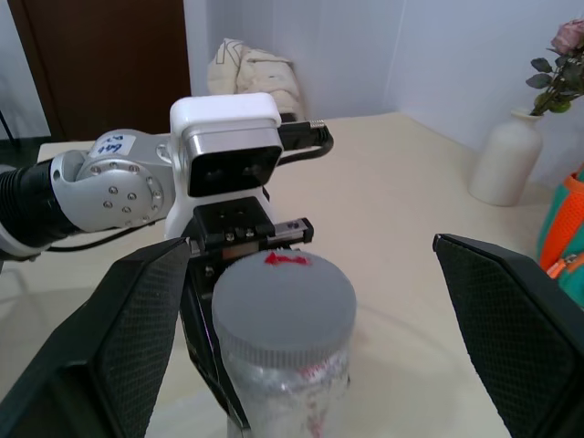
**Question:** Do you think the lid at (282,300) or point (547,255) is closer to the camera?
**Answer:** the lid at (282,300)

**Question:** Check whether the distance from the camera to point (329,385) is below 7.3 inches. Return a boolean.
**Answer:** true

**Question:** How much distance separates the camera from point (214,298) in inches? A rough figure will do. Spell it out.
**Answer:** five inches

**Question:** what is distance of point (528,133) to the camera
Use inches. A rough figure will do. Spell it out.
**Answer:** twenty inches

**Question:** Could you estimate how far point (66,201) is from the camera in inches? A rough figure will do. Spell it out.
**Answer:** nine inches

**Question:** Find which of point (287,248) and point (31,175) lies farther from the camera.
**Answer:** point (31,175)

